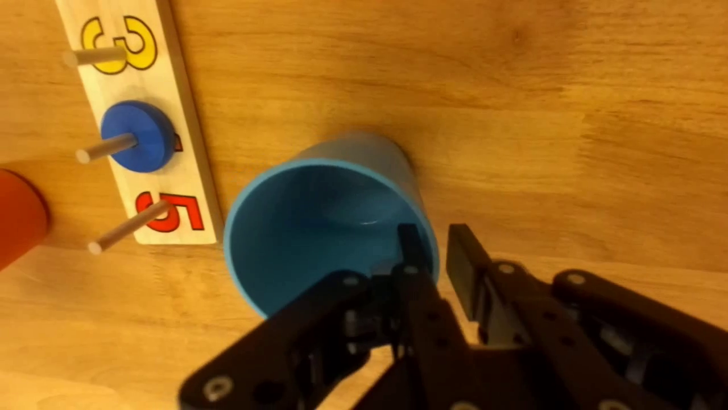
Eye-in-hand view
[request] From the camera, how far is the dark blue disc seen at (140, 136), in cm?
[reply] about 21.6 cm
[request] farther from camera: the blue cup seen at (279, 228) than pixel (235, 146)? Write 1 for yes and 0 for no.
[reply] 0
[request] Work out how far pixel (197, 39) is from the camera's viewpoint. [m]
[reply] about 0.210 m
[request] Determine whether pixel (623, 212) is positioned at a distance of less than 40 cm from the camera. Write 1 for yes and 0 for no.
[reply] 1
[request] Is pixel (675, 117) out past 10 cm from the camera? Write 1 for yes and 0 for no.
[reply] 1
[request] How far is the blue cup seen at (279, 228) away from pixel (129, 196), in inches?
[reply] about 4.4 in
